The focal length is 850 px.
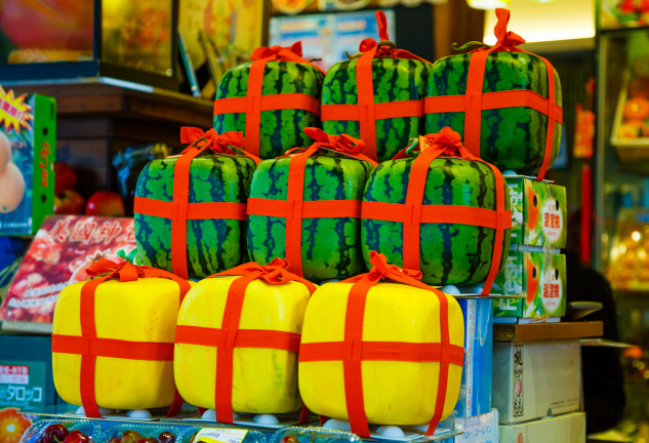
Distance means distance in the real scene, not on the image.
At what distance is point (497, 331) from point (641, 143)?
10.5 feet

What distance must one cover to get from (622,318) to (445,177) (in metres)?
3.66

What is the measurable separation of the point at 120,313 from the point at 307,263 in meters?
0.50

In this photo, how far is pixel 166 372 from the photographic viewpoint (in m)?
2.19

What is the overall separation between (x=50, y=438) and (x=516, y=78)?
1534 mm

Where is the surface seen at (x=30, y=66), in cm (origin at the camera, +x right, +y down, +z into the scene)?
(-128, -68, 370)

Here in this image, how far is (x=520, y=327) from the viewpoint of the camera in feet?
7.86

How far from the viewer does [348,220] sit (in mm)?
2250

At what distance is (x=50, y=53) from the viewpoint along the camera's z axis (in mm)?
3709

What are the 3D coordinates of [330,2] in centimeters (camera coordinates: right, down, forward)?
(5, -164, 639)

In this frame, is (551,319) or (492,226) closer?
(492,226)

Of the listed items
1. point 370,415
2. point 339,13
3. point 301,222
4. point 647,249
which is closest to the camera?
point 370,415

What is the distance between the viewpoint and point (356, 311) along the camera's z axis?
6.08ft

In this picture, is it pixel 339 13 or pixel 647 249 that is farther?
pixel 339 13

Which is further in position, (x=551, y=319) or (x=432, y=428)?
(x=551, y=319)

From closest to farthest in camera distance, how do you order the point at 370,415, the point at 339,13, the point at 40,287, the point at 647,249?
the point at 370,415, the point at 40,287, the point at 647,249, the point at 339,13

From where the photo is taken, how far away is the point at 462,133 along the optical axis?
2.41m

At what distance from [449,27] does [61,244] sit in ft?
11.6

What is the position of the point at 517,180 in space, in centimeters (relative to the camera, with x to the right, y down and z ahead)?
(54, -11, 239)

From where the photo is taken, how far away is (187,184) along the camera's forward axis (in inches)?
93.3

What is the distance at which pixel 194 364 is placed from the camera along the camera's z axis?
2.04 metres

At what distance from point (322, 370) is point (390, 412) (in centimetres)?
18

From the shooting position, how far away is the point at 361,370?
72.4 inches
